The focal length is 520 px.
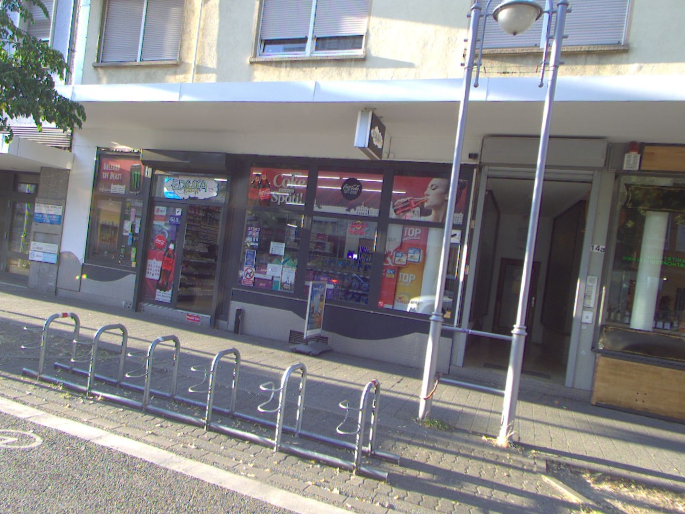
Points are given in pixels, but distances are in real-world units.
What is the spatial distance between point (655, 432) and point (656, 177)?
3332 millimetres

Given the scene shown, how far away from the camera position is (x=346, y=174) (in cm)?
911

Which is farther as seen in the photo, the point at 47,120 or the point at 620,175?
the point at 620,175

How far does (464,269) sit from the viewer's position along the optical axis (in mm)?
8344

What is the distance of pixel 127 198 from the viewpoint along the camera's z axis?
422 inches

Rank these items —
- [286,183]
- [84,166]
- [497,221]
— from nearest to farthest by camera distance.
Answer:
1. [286,183]
2. [84,166]
3. [497,221]

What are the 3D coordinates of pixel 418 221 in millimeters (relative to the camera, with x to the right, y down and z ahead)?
(1243, -554, 8659)

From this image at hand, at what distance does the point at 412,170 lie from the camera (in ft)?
28.6

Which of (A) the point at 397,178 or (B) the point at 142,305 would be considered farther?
(B) the point at 142,305

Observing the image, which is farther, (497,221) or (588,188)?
(497,221)

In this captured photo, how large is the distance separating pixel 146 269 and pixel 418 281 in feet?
18.4

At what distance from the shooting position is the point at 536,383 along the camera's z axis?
312 inches

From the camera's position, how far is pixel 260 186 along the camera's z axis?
9616 millimetres

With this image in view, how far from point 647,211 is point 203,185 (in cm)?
746

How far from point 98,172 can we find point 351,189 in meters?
5.86

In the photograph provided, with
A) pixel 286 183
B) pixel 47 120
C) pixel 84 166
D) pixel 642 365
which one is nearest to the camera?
pixel 47 120

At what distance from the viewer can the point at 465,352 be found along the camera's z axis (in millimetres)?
8307

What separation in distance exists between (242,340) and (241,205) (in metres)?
2.49

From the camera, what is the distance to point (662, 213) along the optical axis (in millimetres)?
7603

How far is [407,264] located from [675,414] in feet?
13.7

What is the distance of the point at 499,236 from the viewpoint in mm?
13600

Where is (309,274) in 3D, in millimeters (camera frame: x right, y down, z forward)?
(-607, 296, 9302)

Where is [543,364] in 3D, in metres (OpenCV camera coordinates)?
(3.76, 1.95, 9.97)
